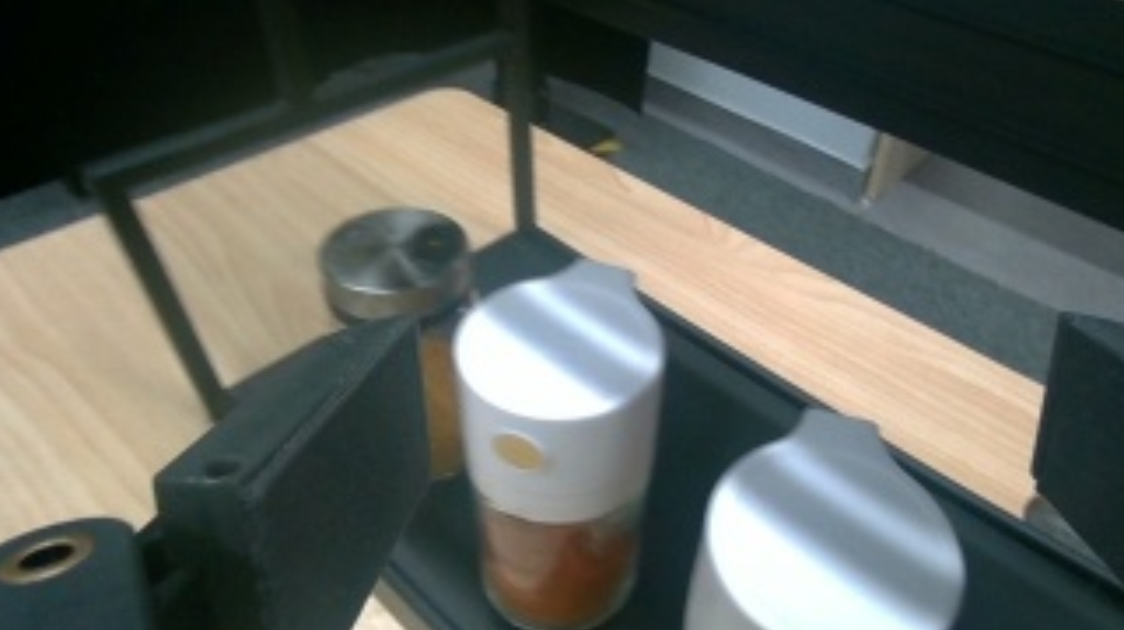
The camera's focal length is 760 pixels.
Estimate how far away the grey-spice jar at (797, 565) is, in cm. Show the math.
Physical size ≈ 6.3 cm
Endpoints: (695, 565), (964, 565)
Size in pixels = 964 − 695 = 269 px
Depth = focal length × physical size ÷ size in pixels = 760 × 6.3 ÷ 269 = 17.8 cm
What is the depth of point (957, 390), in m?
0.414
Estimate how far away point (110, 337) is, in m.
0.393
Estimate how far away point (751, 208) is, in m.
1.673
